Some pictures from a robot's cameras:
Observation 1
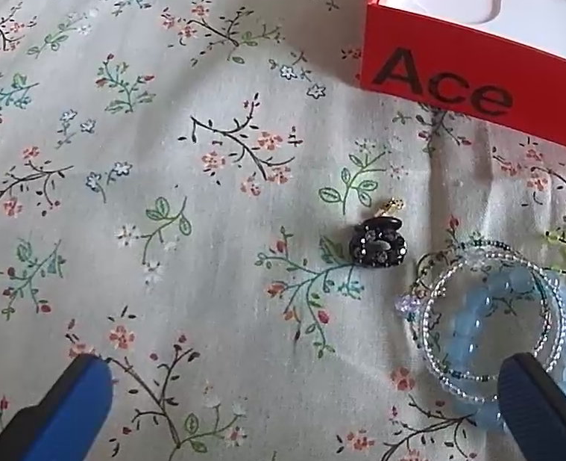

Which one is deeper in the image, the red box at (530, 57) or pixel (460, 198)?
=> pixel (460, 198)
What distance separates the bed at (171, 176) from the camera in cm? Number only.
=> 20.2
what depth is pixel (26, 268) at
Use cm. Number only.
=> 18.9
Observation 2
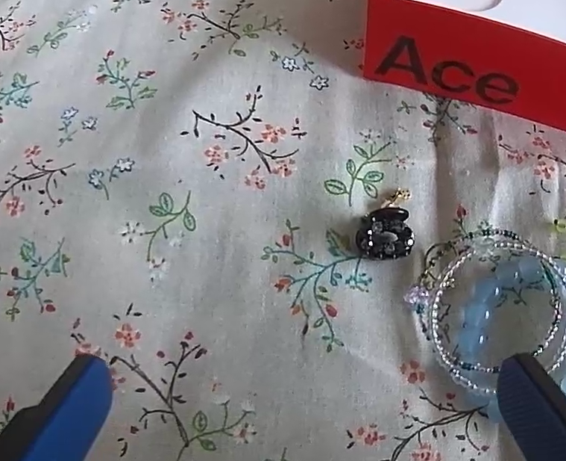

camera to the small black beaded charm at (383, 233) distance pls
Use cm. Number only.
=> 18.1
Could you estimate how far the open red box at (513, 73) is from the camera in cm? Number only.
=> 18.6
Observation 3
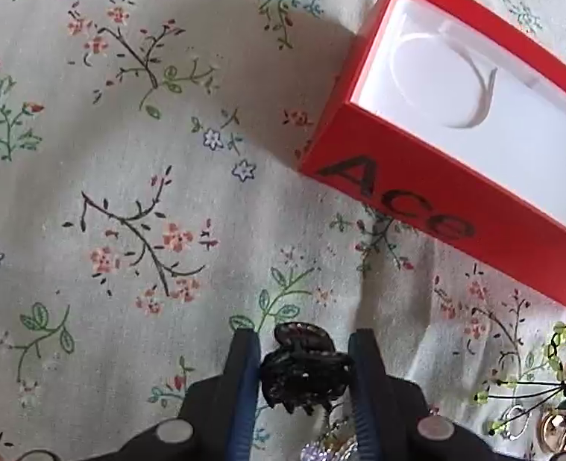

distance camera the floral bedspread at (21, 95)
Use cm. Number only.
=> 16.6
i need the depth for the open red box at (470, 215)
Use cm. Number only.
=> 17.3
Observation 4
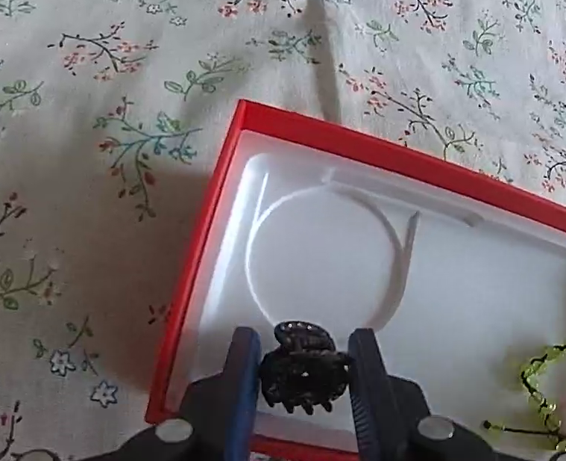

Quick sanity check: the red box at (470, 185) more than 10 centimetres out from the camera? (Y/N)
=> Y
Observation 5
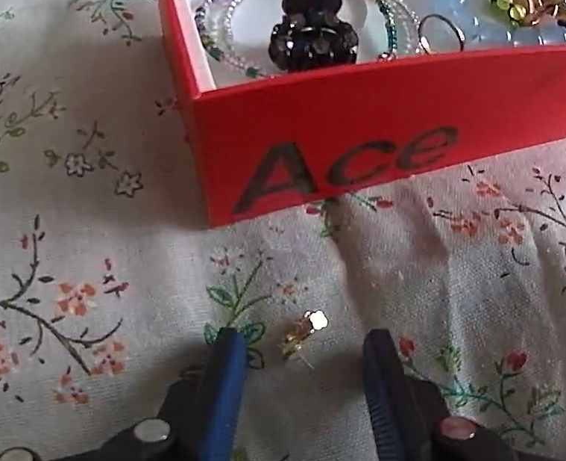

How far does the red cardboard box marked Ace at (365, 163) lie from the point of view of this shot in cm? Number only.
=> 13.0
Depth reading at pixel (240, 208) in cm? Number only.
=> 12.9
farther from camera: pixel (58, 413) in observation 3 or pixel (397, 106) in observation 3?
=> pixel (397, 106) in observation 3
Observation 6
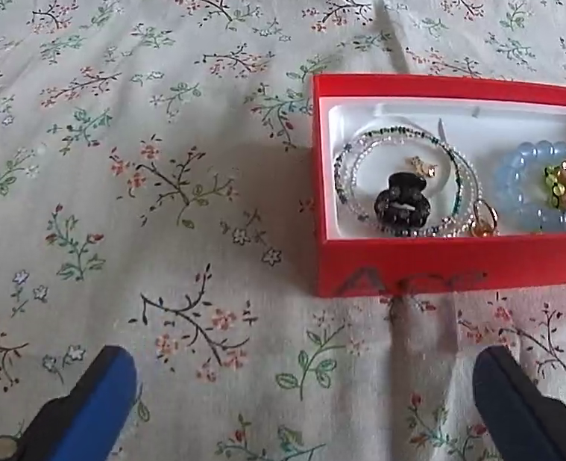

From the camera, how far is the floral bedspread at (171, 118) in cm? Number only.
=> 27.3
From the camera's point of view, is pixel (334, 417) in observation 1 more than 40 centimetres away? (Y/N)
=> N
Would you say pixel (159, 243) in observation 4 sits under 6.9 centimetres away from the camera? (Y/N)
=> N
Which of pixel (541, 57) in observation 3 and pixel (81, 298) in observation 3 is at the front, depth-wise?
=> pixel (81, 298) in observation 3
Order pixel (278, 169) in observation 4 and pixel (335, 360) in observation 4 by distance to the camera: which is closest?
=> pixel (335, 360) in observation 4
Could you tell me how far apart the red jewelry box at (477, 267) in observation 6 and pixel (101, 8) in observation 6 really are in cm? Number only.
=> 37.9
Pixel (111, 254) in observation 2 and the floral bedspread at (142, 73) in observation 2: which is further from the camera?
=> floral bedspread at (142, 73) in observation 2
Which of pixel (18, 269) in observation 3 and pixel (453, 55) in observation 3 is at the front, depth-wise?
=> pixel (18, 269) in observation 3
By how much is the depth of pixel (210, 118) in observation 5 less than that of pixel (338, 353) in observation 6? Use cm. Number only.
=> 11.0
